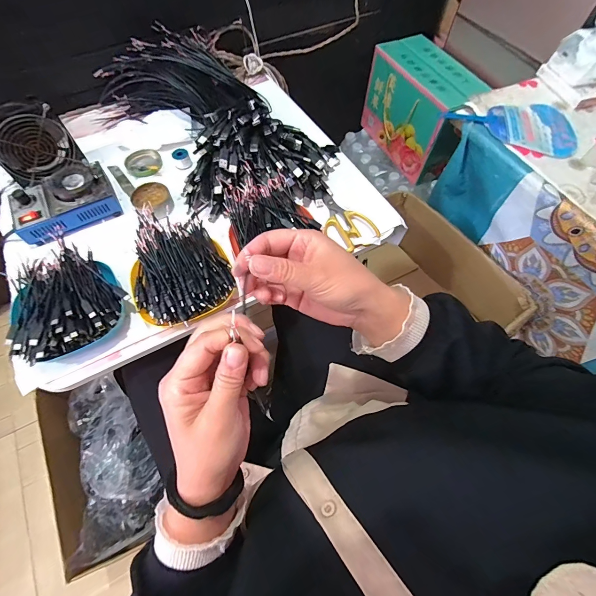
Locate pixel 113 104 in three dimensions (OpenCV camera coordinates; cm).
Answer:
(-39.6, -41.6, 68.6)

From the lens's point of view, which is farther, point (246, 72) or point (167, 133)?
point (246, 72)

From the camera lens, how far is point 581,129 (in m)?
0.61

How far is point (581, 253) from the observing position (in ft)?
1.79

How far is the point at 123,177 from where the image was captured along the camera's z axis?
592 mm

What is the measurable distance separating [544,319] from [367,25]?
860 mm

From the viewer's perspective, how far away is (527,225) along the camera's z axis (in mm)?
607

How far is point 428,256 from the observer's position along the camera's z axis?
880mm

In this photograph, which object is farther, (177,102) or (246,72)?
(246,72)

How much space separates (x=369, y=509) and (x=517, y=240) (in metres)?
0.62

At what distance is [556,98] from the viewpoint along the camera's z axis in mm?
645

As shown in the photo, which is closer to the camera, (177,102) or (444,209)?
(177,102)

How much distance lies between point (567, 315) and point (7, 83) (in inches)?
45.38

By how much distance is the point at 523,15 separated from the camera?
27.72 inches

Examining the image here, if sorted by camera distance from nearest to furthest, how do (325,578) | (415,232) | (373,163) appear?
(325,578) < (415,232) < (373,163)

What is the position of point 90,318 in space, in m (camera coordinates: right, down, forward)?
(-0.266, 0.026, 0.408)

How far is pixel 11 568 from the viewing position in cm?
72.7

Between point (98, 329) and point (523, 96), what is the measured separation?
2.937ft

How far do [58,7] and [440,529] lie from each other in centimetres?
92.3

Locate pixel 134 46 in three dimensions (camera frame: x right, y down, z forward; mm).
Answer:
(-323, -498, 631)

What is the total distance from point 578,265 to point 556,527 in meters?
0.55

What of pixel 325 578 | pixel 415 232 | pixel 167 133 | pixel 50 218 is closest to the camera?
pixel 325 578

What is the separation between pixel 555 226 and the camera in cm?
56.1
